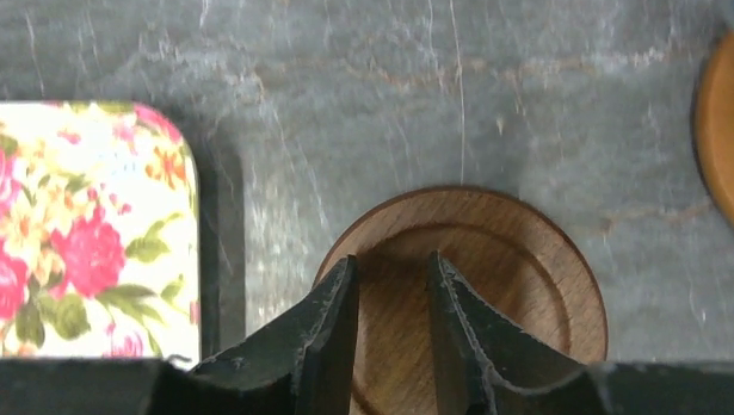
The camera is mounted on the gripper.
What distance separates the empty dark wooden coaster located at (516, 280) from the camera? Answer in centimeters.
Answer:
15
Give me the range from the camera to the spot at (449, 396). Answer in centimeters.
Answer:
10
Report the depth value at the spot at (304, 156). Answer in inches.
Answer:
6
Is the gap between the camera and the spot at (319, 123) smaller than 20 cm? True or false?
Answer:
true
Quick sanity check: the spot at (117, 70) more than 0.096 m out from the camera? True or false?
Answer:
true
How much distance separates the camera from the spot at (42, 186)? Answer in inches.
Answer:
7
